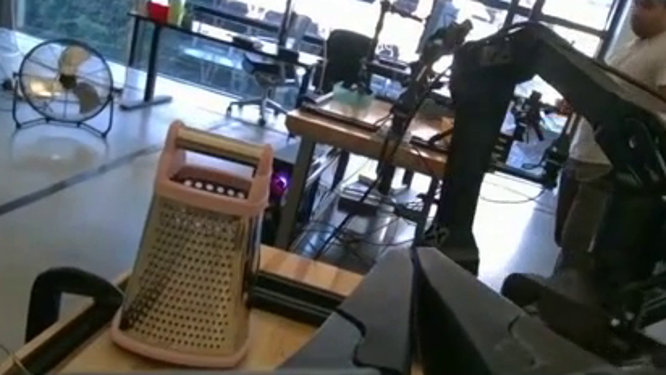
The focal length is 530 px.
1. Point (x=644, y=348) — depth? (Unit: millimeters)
Roughly 414 mm.
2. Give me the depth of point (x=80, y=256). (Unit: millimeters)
Roughly 2319 mm.
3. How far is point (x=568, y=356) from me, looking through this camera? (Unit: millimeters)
Roughly 60 mm.
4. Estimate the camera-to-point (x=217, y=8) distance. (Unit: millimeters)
Roughly 4328 mm.
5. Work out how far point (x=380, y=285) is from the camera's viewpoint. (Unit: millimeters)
Roughly 84 mm.
